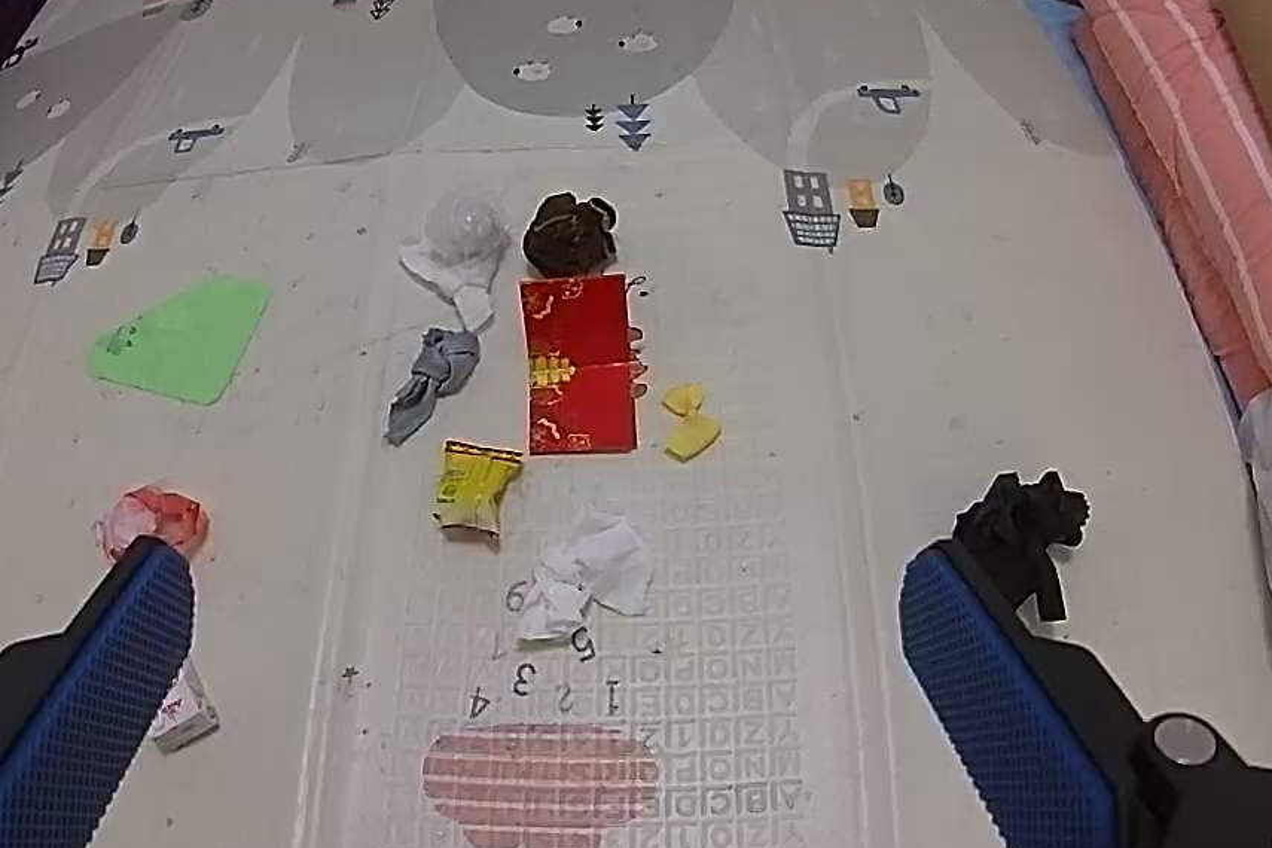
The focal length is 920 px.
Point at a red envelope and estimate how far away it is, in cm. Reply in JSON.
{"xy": [579, 363], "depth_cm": 78.7}
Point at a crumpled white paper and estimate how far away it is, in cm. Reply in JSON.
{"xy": [588, 573], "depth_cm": 67.4}
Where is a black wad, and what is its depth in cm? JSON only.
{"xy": [1022, 521], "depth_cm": 59.3}
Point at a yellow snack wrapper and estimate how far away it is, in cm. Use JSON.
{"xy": [475, 488], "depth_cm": 70.0}
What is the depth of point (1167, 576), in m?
0.59
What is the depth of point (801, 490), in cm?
69.4
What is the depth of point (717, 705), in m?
0.60
